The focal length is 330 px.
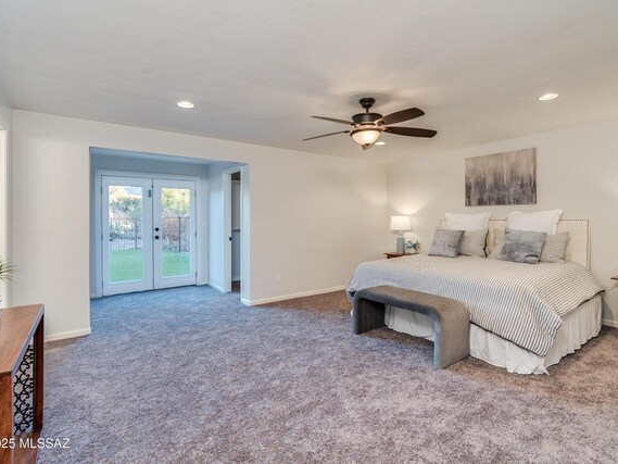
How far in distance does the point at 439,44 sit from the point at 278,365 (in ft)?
8.73

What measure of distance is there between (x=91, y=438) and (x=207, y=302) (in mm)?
3113

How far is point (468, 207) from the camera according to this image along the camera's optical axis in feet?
16.2

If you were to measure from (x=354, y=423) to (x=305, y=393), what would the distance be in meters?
0.47

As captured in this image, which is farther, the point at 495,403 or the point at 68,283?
the point at 68,283

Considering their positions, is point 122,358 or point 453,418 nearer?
point 453,418

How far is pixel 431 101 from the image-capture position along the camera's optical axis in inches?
119

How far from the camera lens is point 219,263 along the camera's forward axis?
601 centimetres

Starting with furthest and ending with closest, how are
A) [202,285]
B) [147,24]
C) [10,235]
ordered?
[202,285], [10,235], [147,24]

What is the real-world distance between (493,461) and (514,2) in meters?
2.34

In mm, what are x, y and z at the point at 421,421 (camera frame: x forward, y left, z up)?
(2035, -698, -1166)

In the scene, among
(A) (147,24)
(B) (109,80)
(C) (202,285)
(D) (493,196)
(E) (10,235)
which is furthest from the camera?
(C) (202,285)

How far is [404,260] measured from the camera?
411 centimetres

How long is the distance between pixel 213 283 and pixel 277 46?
4919 millimetres

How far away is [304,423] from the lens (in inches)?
80.9

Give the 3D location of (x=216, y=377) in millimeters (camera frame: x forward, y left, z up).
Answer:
(2674, 724, -1148)

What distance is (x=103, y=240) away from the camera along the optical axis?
5480 mm

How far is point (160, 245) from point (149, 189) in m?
0.97

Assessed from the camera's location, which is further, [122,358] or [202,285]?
[202,285]

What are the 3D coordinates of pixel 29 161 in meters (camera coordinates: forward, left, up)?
(3.47, 2.78, 0.70)

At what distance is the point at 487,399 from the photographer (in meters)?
2.25

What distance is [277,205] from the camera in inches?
200

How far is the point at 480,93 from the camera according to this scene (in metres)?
2.84
